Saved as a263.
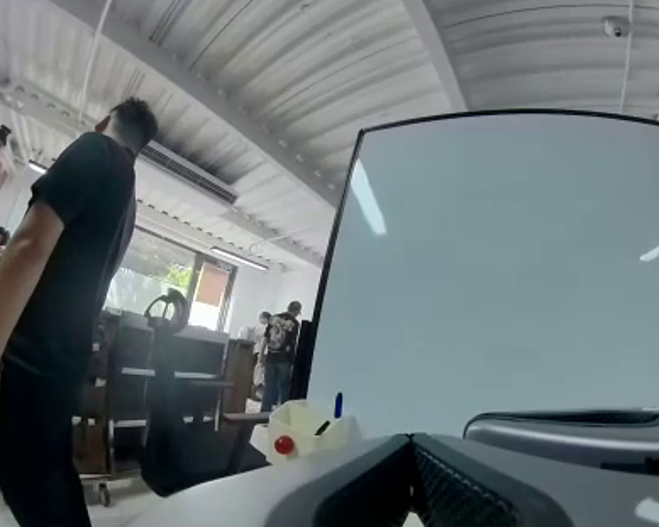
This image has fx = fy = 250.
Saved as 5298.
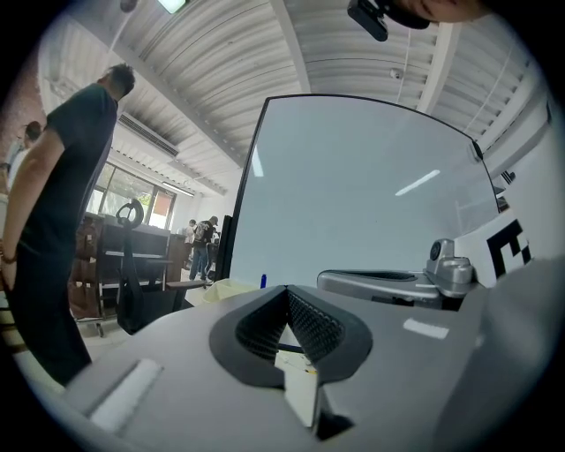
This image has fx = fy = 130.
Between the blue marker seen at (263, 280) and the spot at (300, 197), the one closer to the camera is the blue marker seen at (263, 280).
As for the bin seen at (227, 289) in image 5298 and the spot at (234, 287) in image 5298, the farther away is the spot at (234, 287) in image 5298.
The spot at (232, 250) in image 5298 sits 33 cm from the camera.
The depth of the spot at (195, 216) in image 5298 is 367 cm.
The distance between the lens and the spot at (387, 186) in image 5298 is 29 cm.
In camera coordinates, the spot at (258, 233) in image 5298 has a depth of 33 cm.
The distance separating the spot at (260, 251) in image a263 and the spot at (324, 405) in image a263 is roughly 457 cm.
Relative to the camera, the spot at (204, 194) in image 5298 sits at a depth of 385 cm.
